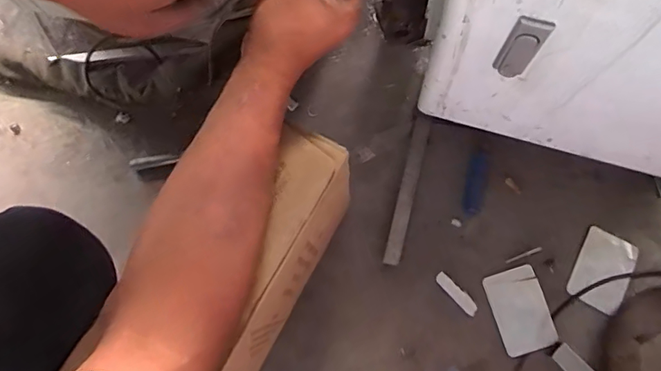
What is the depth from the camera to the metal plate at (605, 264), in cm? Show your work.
Edge pixels: (618, 237), (590, 306)
Real size across the line of sight ≈ 10.0 cm
Apparent size = √((618 - 590)² + (306 - 237)²) = 74 px
Focal length ≈ 480 px
Distance = focal length × real size / apparent size = 480 × 10.0 / 74 = 64.9 cm
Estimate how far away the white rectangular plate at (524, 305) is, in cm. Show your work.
Edge pixels: (506, 270), (535, 351)
Real size across the line of sight ≈ 11.1 cm
Apparent size = √((535 - 506)² + (351 - 270)²) = 86 px
Distance = focal length × real size / apparent size = 480 × 11.1 / 86 = 62.0 cm
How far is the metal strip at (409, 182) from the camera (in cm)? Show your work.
Edge pixels: (424, 116), (390, 265)
Real size across the line of sight ≈ 21.4 cm
Apparent size = √((424 - 390)² + (265 - 116)²) = 153 px
Distance = focal length × real size / apparent size = 480 × 21.4 / 153 = 67.1 cm
